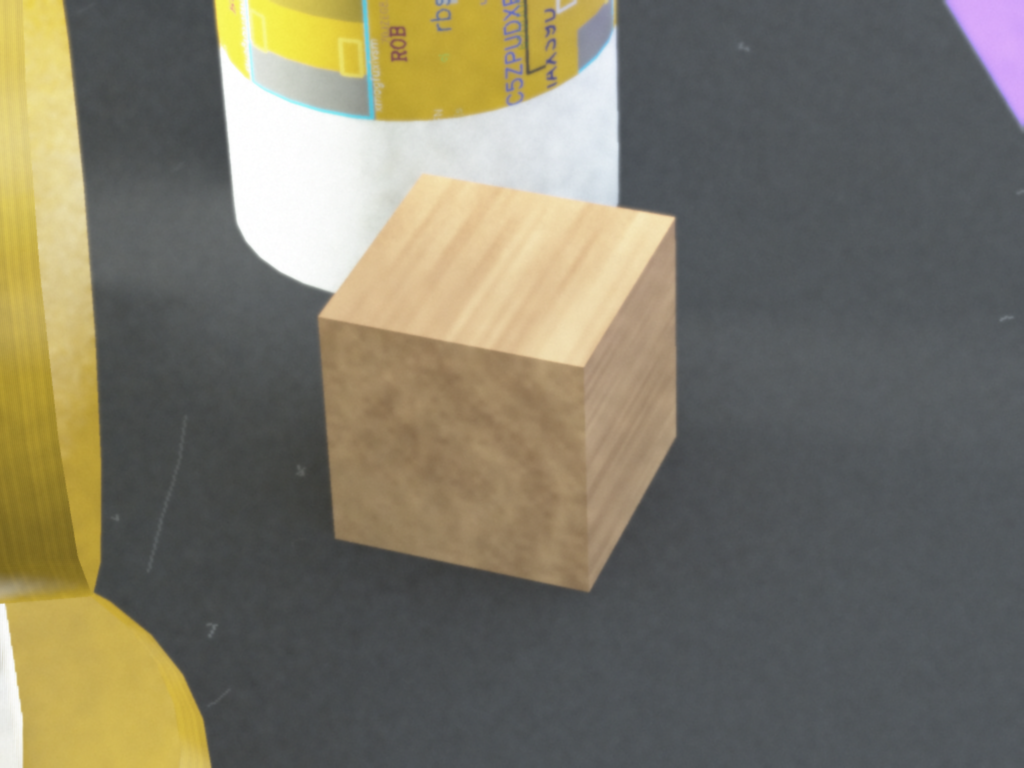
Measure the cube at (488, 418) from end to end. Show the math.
Actual size: about 6.5 cm
Edge pixels: (463, 565), (529, 192)
Apparent size = sqrt((529 - 463)^2 + (565 - 192)^2) = 379 px
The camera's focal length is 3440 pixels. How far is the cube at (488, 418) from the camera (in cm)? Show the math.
Depth = focal length * actual size / apparent size = 3440 * 6.5 / 379 = 59.0 cm
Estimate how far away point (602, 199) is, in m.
0.665
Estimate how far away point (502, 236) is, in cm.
58.5
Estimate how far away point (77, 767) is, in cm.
49.6
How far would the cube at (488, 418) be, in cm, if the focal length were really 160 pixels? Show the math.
Depth = focal length * actual size / apparent size = 160 * 6.5 / 379 = 2.7 cm
